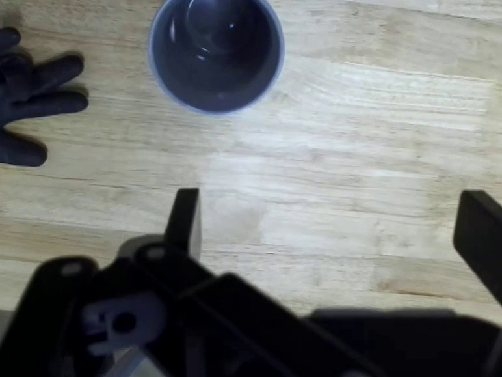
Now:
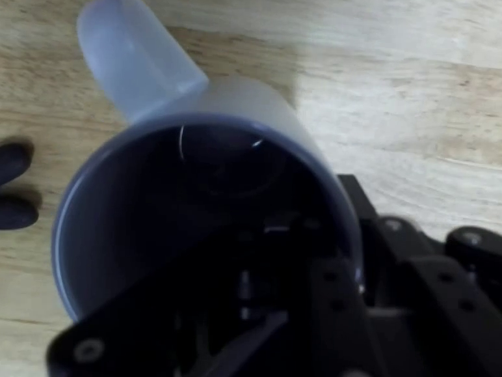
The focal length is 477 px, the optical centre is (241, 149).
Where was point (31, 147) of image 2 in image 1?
[82, 58]
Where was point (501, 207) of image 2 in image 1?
[379, 92]
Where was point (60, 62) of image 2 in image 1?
[101, 0]
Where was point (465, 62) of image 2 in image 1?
[355, 0]
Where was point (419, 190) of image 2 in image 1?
[329, 82]
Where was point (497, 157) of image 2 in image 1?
[376, 60]
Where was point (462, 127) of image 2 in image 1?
[354, 41]
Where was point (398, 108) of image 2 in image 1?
[316, 29]
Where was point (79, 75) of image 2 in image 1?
[114, 9]
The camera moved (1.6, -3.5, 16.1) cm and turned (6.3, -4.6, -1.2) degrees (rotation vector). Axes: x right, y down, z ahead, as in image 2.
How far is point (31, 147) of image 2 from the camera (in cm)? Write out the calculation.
In image 1: (82, 58)
Lens distortion: small
Corrected for the turn = (82, 58) rotated by (-6.3, 4.6, 1.2) degrees = (127, 110)
Shift in x = 127 − 31 = 96 px
Pixels from centre = 127 − 241 = -114 px
Depth = (focal length × move right − pixels from centre × move ahead) / shift = (477 × 1.6 − (-114) × 16.1) / 96 = (763.2 − (-1835.4)) / 96 = 2598.6 / 96 = 27.1 cm
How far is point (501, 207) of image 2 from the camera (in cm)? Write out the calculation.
In image 1: (379, 92)
Lens distortion: small
Corrected for the turn = (379, 92) rotated by (-6.3, 4.6, 1.2) degrees = (421, 147)
Shift in x = 421 − 501 = -80 px
Pixels from centre = 421 − 241 = 180 px
Depth = (focal length × move right − pixels from centre × move ahead) / shift = (477 × 1.6 − 180 × 16.1) / (-80) = (763.2 − 2898) / (-80) = -2134.8 / (-80) = 26.7 cm
